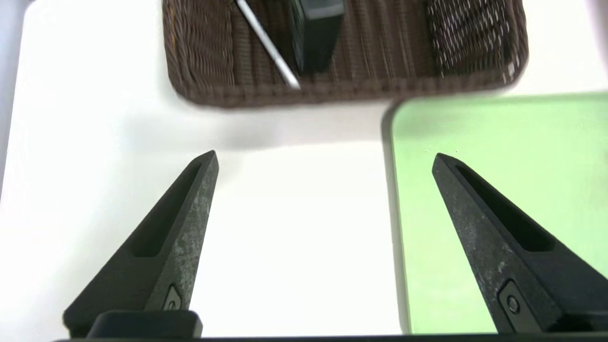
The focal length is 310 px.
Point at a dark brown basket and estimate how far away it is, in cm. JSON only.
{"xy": [332, 90], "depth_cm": 24.8}
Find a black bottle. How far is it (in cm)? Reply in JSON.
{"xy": [315, 33], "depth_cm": 26.3}
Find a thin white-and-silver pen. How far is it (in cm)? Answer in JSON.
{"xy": [269, 44], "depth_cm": 35.0}
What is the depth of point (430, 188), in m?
0.326
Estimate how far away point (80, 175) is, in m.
0.337
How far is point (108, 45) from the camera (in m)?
0.370
